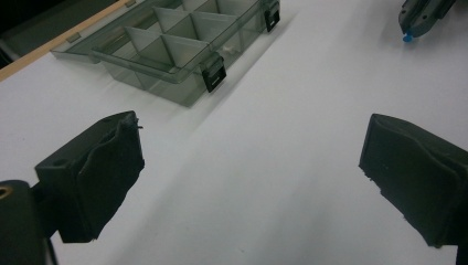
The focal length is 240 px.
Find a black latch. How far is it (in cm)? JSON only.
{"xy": [213, 69], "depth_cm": 22.0}
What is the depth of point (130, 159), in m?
0.09
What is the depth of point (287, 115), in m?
0.20
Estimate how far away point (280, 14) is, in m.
0.32
